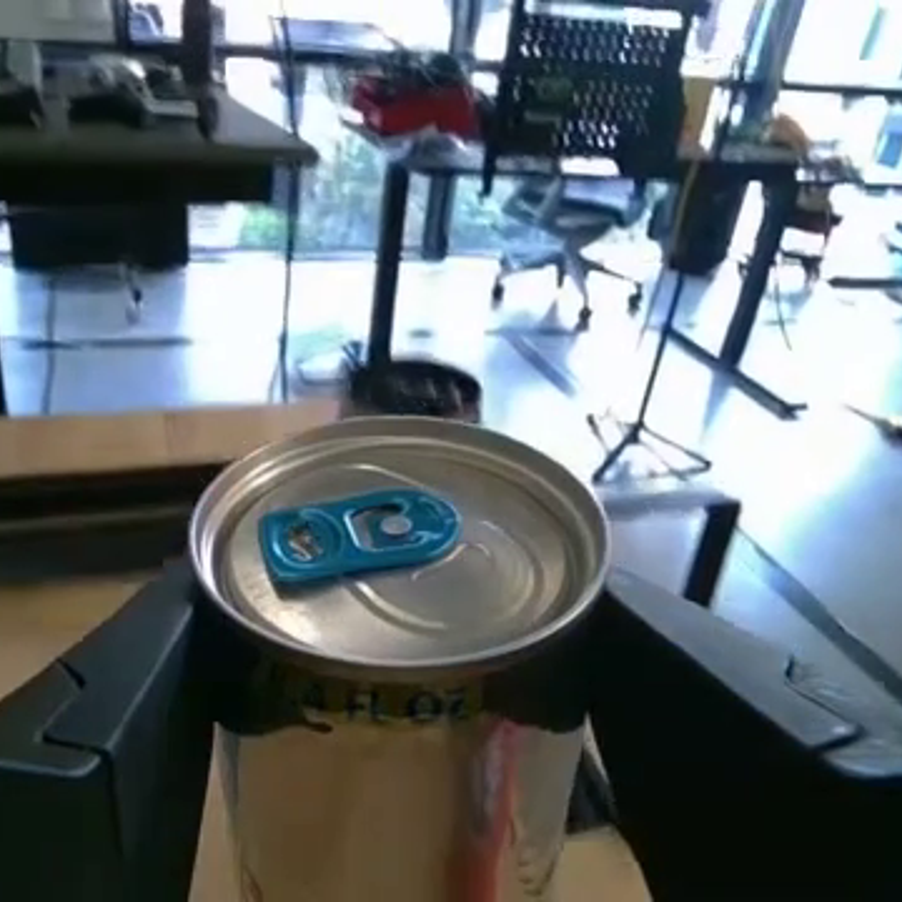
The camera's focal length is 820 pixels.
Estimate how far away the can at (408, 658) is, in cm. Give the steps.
Real size: about 4.0 cm
Endpoints: (219, 658), (580, 658)
Size in the image = 580 - 219 = 361 px
Depth = focal length * real size / size in the image = 820 * 4.0 / 361 = 9.1 cm
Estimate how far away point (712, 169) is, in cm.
231.4
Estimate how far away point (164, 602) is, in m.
0.087
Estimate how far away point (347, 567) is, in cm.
9.7
